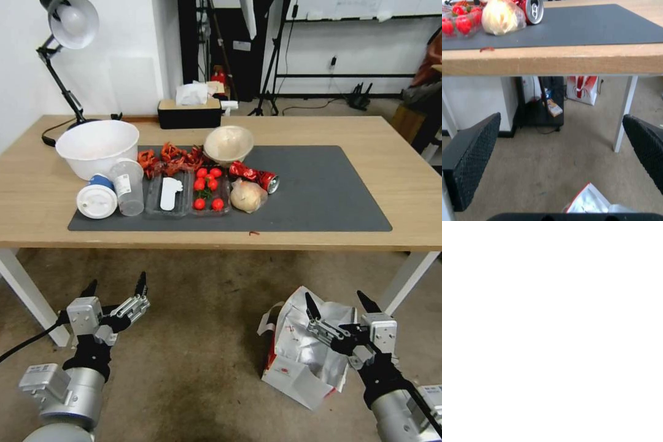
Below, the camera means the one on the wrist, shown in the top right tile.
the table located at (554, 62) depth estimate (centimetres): 21
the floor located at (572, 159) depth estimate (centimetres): 101
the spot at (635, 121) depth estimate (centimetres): 10
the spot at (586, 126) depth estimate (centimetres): 123
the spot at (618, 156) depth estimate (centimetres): 102
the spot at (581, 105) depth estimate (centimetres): 143
